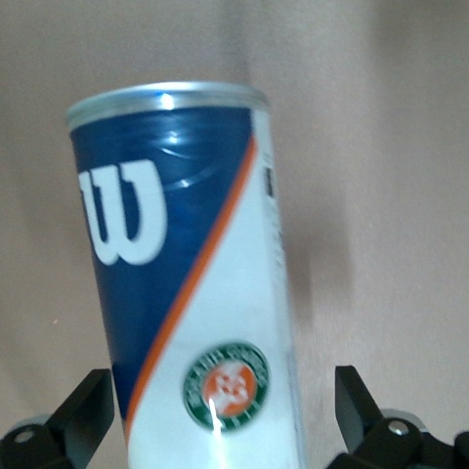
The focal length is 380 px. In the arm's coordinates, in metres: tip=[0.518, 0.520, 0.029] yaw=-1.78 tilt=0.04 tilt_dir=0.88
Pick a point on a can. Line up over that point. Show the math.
Can: pixel (174, 156)
Spot straight below the gripper: (224, 373)
Gap right in the picture ≈ -0.008 m
Gap up in the picture ≈ 0.088 m
Picture right, in the arm's axes = (cos(yaw), sin(yaw)) = (cos(-1.78), sin(-1.78)) = (-0.208, -0.978)
Picture up, in the arm's axes = (-sin(yaw), cos(yaw)) = (0.978, -0.208)
Move = gap right · picture right + gap up · picture up = -0.008 · (-0.208, -0.978) + 0.088 · (0.978, -0.208) = (0.088, -0.010) m
Target = tip + move = (0.518, 0.520) + (0.088, -0.010) = (0.606, 0.510) m
Length of the move = √(0.088² + (-0.010)²) = 0.089 m
Already lined up (within 0.02 m)? 0.089 ≥ 0.02, so no
